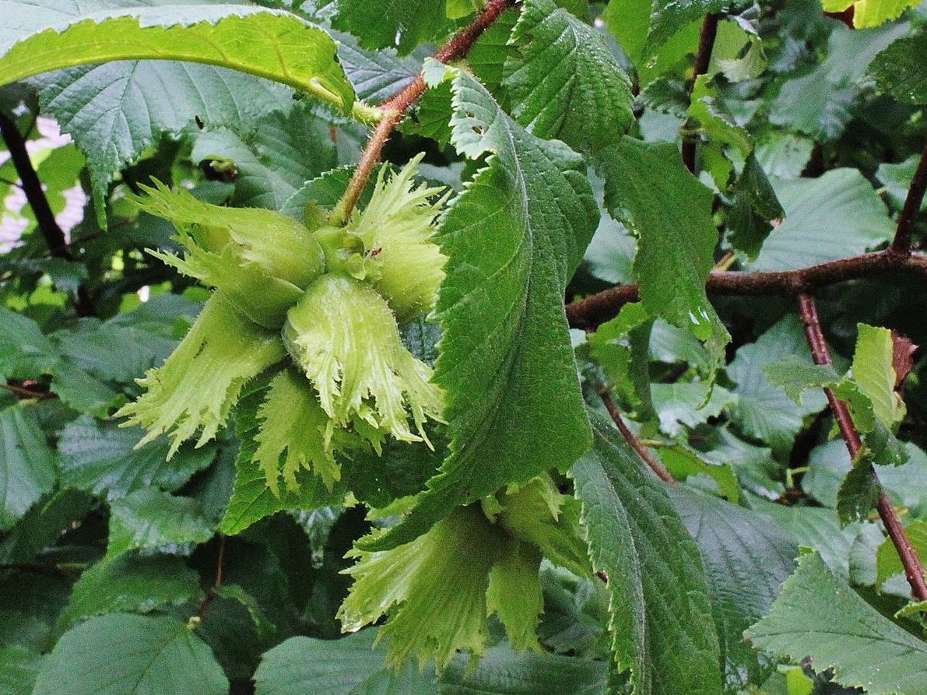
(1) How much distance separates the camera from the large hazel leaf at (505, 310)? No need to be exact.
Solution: 181 mm
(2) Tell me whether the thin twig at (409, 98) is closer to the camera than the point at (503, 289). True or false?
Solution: False
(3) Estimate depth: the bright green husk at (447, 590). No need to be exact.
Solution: 228 mm
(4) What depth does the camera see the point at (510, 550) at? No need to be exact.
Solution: 231 mm
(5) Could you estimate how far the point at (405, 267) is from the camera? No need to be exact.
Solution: 203 mm
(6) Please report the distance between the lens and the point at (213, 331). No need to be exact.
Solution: 202 mm
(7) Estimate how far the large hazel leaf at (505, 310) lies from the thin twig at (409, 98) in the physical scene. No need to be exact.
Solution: 52 mm
